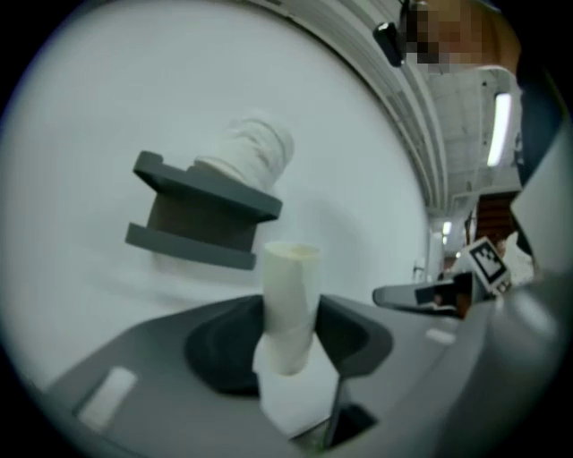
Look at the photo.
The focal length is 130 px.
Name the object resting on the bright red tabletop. The tabletop is white, not red; a dark gray holder-like piece rests on it.
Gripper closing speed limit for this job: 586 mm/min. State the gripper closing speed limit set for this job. The gripper closing speed limit is 586 mm/min.
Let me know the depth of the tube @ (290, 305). 8cm
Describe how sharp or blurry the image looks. The image is soft and somewhat blurry overall.
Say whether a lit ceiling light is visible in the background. Yes, a bright elongated light is visible on the ceiling.
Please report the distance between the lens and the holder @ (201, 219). 18cm
